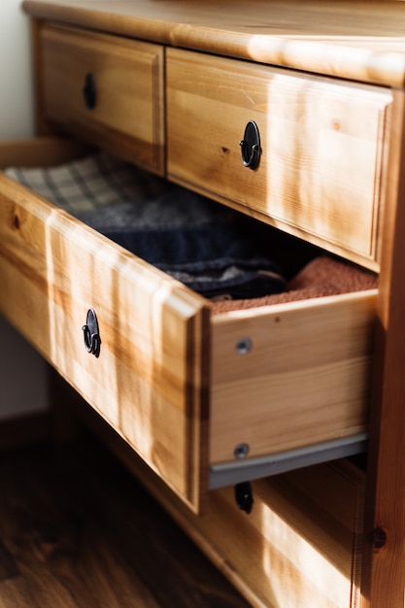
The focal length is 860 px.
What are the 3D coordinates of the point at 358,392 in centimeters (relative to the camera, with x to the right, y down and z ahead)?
(15, 8, 81)

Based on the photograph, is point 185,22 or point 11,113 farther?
point 11,113

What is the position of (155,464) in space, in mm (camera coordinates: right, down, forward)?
(-43, 150, 801)

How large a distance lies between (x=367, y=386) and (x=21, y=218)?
0.49 meters

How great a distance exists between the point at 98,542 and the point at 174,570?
13 centimetres

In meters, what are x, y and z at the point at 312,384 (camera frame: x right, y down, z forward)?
(0.10, 0.07, 0.77)

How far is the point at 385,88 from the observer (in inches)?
29.4

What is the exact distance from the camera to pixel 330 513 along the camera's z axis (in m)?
0.91

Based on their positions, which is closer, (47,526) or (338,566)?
(338,566)

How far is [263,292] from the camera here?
103 centimetres

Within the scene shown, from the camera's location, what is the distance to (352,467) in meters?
0.88

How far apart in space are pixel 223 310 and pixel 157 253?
0.26 metres

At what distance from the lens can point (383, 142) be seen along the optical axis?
0.74 meters

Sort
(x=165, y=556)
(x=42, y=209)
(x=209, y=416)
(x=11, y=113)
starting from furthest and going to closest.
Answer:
(x=11, y=113) > (x=165, y=556) > (x=42, y=209) > (x=209, y=416)

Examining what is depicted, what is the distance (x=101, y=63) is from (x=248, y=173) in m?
0.42

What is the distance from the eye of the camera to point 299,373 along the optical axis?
2.50 feet

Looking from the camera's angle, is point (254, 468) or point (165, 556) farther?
point (165, 556)

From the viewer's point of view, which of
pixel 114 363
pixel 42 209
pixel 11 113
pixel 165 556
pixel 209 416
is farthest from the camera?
pixel 11 113

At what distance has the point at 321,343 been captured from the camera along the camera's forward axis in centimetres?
77

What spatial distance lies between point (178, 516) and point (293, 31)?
0.70 meters

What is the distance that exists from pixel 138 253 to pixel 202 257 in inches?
3.3

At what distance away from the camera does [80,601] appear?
3.76ft

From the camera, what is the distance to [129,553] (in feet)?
4.12
